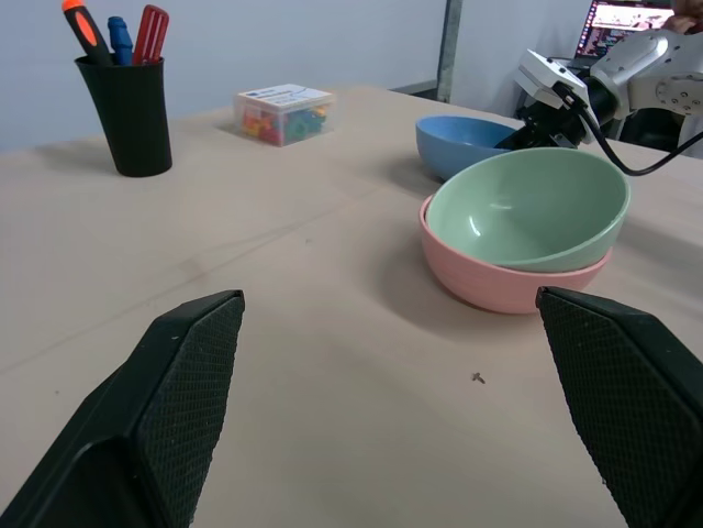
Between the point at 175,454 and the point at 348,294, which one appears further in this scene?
the point at 348,294

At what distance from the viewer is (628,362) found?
6.9cm

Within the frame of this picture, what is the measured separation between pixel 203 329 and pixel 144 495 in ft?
0.091

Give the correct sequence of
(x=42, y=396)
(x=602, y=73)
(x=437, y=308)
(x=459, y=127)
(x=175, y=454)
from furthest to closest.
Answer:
(x=459, y=127), (x=602, y=73), (x=437, y=308), (x=42, y=396), (x=175, y=454)

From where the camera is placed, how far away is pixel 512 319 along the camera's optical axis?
0.305 meters

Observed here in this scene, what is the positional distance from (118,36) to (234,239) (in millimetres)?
272

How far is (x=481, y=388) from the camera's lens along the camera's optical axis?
0.839 feet

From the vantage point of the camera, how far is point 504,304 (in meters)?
0.291

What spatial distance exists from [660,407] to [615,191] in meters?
0.281

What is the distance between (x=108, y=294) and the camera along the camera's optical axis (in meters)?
0.319

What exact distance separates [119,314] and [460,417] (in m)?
0.238

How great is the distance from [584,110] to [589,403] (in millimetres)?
401

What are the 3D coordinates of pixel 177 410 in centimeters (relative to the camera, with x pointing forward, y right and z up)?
(6.5, -2.6, -2.2)

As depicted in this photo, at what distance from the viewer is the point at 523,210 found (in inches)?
14.12

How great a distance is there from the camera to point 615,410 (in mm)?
72

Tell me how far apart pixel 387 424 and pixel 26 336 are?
241mm

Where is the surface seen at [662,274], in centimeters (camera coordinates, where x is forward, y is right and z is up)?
(36.3, 26.5, -0.7)

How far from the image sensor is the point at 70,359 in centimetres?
26.5

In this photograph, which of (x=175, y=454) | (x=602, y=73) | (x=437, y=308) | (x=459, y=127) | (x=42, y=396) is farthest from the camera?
(x=459, y=127)

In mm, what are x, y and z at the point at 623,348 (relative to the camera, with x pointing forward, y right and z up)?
(71, 45, -14)

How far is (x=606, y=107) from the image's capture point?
41.7cm

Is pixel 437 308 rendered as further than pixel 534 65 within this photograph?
No

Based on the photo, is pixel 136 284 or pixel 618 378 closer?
pixel 618 378
